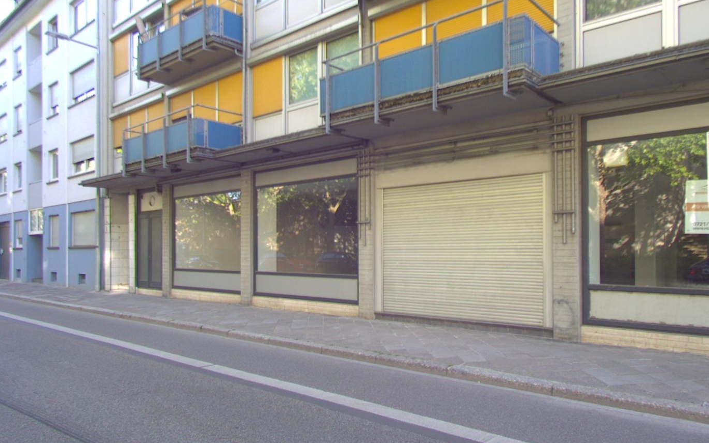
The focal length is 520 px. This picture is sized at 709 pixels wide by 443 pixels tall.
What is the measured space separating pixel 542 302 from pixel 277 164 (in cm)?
692

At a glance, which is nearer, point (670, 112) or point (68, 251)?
point (670, 112)

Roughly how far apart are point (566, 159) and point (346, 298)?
519 centimetres

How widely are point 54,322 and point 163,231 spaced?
4731 millimetres

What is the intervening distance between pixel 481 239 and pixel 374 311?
8.81 ft

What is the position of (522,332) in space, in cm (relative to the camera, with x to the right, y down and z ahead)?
(272, 175, 837)

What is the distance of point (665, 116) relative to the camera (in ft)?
23.7

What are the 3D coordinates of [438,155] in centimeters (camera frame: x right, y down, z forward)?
(155, -118, 966)

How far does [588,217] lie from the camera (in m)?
7.82

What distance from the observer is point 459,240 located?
926cm

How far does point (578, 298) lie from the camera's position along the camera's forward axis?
7.76 m

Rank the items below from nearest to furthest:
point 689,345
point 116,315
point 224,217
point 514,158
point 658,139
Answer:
1. point 689,345
2. point 658,139
3. point 514,158
4. point 116,315
5. point 224,217

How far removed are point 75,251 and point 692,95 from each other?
20694 millimetres

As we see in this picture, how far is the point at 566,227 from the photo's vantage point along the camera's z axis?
26.0 feet

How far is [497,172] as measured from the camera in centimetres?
879

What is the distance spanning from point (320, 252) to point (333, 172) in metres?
9.55

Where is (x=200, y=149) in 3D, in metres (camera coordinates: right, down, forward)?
(-3.66, -1.67, 12.40)

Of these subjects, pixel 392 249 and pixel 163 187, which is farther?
pixel 163 187

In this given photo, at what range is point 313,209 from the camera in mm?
20344

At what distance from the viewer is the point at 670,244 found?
45.0 feet

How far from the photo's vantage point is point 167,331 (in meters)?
10.3

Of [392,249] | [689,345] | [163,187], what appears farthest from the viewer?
[163,187]
